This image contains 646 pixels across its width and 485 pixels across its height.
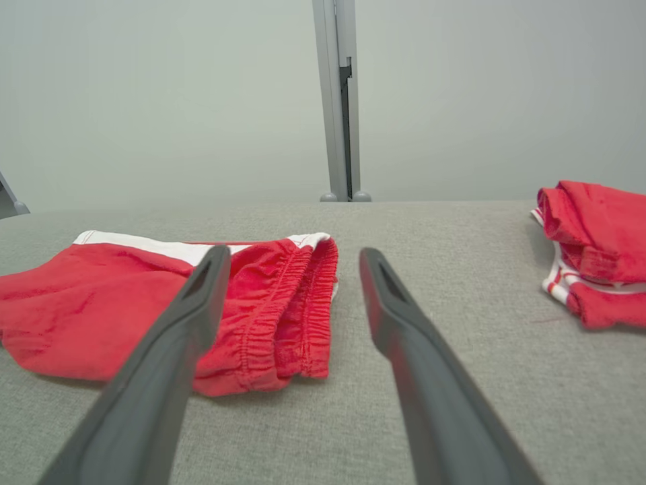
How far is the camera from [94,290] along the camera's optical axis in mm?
247

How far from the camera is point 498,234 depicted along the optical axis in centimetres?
31.6

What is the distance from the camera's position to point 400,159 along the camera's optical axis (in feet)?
2.150

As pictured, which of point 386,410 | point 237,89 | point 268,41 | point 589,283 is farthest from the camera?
point 237,89

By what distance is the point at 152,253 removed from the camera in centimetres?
28.7

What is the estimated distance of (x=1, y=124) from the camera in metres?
0.766

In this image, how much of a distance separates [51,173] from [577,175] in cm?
122.3

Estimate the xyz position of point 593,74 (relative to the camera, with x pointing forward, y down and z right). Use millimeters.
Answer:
(526, -266, 429)

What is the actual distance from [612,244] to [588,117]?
0.462 meters

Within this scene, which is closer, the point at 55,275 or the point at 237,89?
the point at 55,275

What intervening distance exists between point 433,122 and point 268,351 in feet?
1.861

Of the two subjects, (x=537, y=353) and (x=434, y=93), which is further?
(x=434, y=93)

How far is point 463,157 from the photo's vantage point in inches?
24.93

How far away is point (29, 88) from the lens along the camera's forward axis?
69.7 cm

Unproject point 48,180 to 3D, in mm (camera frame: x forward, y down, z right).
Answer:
(842, -174, -761)

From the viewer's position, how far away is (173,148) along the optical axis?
0.722 m

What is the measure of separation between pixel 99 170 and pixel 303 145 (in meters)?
0.546

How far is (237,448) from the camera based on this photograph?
170 millimetres

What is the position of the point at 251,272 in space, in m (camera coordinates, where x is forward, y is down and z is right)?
(0.231, 0.021, -0.051)

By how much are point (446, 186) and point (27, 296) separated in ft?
2.183

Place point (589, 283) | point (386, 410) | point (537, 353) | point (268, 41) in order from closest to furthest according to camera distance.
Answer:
1. point (386, 410)
2. point (537, 353)
3. point (589, 283)
4. point (268, 41)

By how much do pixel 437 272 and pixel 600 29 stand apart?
1.711 feet
